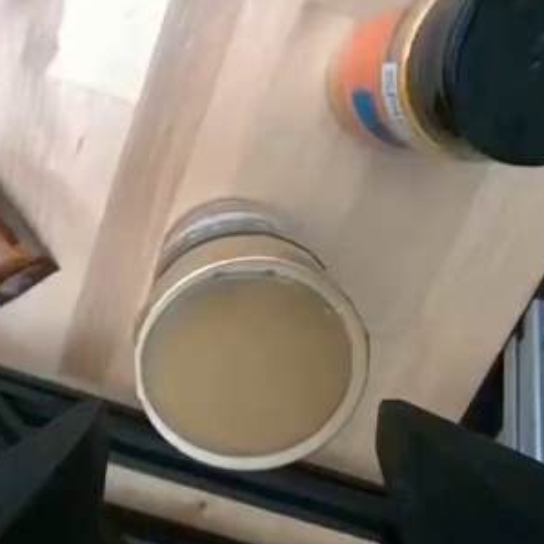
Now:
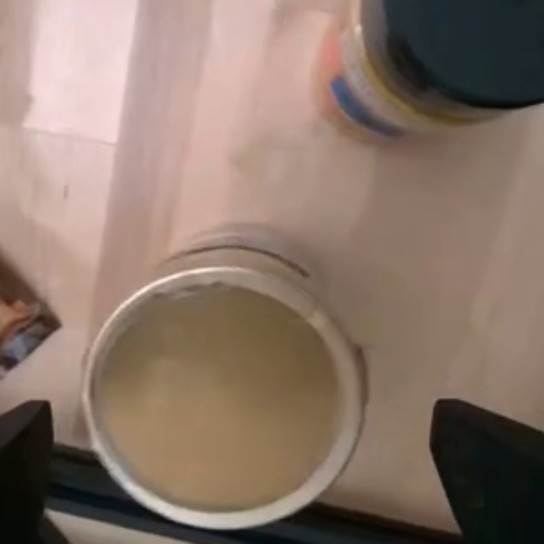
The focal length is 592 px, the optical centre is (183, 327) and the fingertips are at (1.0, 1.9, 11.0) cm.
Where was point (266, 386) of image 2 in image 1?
[291, 360]
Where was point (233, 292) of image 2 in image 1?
[283, 280]
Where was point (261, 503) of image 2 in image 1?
[266, 452]
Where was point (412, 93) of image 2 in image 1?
[440, 133]
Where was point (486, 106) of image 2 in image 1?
[501, 163]
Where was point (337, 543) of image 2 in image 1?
[283, 485]
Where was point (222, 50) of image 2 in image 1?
[250, 31]
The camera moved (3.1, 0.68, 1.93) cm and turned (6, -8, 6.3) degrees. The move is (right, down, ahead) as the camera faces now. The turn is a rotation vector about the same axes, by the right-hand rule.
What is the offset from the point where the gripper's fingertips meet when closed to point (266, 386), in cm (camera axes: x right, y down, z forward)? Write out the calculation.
Same point in image 1: (291, 360)
Lens distortion: small
Without the rotation = (291, 360) rotated by (-6, 8, -6.3) degrees = (387, 408)
Disparity in x = 387 - 266 = 121 px
Pixels from centre = 387 - 183 = 204 px
Depth = (focal length * move right - pixels from centre * move ahead) / disparity = (592 * 3.1 - 204 * 1.93) / 121 = (1835.2 - 393.72) / 121 = 1441.48 / 121 = 11.9 cm
Right of the camera = (x - centre x) * depth / focal length = (266 - 183) * 11.9 / 592 = 1.7 cm
Down from the camera = (y - centre y) * depth / focal length = (386 - 327) * 11.9 / 592 = 1.2 cm
From the fingertips = (right, down, depth) - fingertips = (1.7, 1.2, 11.9) - (1.0, 1.9, 11.0) = (0.7, -0.7, 0.9) cm
Would the fingertips close on that exact spot? maybe
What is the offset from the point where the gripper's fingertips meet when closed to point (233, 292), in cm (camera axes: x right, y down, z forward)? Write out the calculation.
Same point in image 1: (283, 280)
Lens distortion: small
Without the rotation = (283, 280) rotated by (-6, 8, -6.3) degrees = (367, 326)
Disparity in x = 367 - 233 = 134 px
Pixels from centre = 367 - 183 = 184 px
Depth = (focal length * move right - pixels from centre * move ahead) / disparity = (592 * 3.1 - 184 * 1.93) / 134 = (1835.2 - 355.12) / 134 = 1480.08 / 134 = 11.0 cm
Right of the camera = (x - centre x) * depth / focal length = (233 - 183) * 11.0 / 592 = 0.9 cm
Down from the camera = (y - centre y) * depth / focal length = (292 - 327) * 11.0 / 592 = -0.7 cm
From the fingertips = (right, down, depth) - fingertips = (0.9, -0.7, 11.0) - (1.0, 1.9, 11.0) = (-0.1, -2.6, 0.0) cm
Would the fingertips close on that exact spot? no
